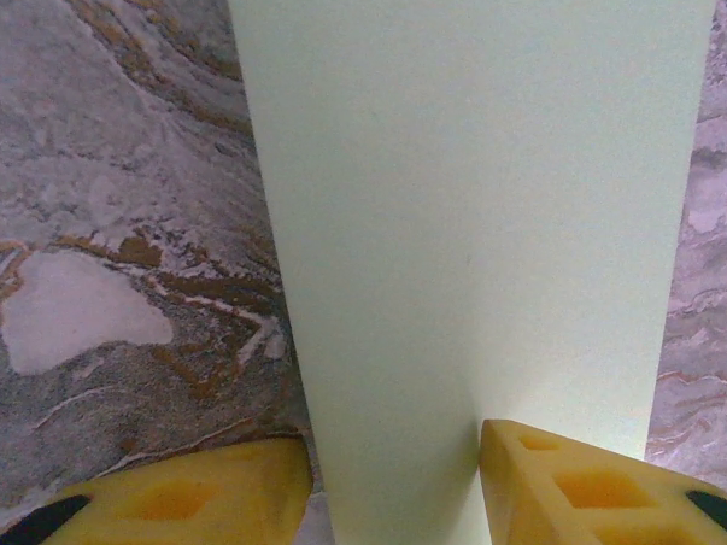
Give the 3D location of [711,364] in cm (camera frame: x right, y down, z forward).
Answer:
(9.7, 2.6, 12.8)

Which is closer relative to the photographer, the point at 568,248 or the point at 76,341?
the point at 76,341

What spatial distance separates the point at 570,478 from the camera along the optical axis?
0.069 m

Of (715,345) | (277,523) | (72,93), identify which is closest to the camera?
(72,93)

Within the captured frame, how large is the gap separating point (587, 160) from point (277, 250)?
0.191 feet

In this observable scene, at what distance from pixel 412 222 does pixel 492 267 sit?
0.019m

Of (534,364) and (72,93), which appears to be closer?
(72,93)

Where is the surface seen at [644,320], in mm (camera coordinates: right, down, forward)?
(66, 11, 108)

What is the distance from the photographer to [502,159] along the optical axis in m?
0.079

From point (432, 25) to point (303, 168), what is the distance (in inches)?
1.10

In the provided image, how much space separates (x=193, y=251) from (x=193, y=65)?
2.6 centimetres

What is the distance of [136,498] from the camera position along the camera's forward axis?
2.62 inches

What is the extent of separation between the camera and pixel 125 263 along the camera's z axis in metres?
0.068

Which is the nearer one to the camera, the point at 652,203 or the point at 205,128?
the point at 205,128

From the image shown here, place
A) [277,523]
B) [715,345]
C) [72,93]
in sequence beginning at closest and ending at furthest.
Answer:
[72,93], [277,523], [715,345]

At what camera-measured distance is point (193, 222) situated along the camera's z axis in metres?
0.070

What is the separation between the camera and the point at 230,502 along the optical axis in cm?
6.4

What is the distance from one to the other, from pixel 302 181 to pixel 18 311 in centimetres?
4.3

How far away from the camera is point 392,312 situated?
80 mm

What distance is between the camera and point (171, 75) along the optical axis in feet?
0.205

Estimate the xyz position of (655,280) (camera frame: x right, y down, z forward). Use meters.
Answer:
(0.066, 0.002, 0.105)

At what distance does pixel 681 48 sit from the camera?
0.086 m

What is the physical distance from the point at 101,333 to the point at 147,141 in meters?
0.029
